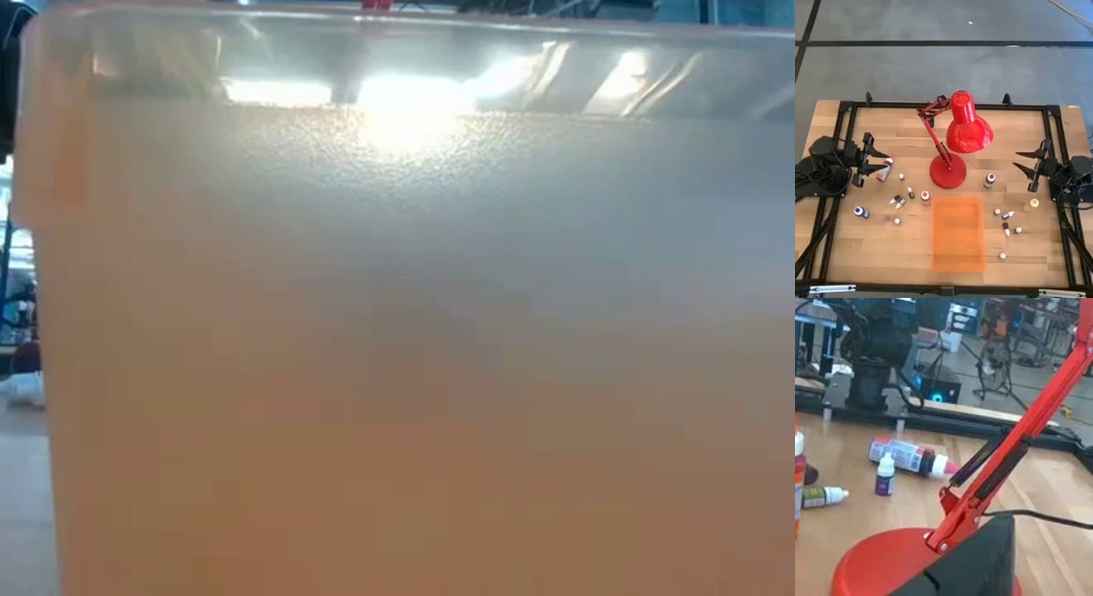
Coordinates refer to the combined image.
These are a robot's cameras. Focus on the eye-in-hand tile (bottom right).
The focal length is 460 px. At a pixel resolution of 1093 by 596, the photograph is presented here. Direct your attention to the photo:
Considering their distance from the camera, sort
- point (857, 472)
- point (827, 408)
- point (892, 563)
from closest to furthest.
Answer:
1. point (892, 563)
2. point (857, 472)
3. point (827, 408)

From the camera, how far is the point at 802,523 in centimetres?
44.9

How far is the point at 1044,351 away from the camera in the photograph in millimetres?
3802

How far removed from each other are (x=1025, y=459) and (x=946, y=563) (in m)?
0.66

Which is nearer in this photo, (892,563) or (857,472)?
(892,563)

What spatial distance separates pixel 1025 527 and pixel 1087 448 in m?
0.31

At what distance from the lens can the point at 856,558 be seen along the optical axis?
0.37 m

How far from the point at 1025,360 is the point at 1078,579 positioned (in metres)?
3.57

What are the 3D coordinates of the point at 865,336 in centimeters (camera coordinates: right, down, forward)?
(-10.7, -15.6, 69.2)

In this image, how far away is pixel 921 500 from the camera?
1.744ft

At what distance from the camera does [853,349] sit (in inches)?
28.25

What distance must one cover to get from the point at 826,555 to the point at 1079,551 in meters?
0.26

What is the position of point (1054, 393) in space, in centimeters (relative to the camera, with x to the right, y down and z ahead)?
(8.8, -4.3, 35.9)

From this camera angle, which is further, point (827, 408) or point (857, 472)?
point (827, 408)

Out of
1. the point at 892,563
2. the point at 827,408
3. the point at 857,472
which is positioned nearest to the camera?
the point at 892,563

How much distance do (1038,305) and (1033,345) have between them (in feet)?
1.05

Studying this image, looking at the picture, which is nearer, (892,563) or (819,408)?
(892,563)

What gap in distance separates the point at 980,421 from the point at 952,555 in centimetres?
74.6

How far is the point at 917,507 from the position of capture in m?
0.52

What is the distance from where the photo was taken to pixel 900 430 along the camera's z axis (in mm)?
740

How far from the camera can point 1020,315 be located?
12.332ft

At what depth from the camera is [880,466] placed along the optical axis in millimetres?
528

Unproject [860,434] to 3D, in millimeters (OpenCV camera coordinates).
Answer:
(-114, -17, 693)
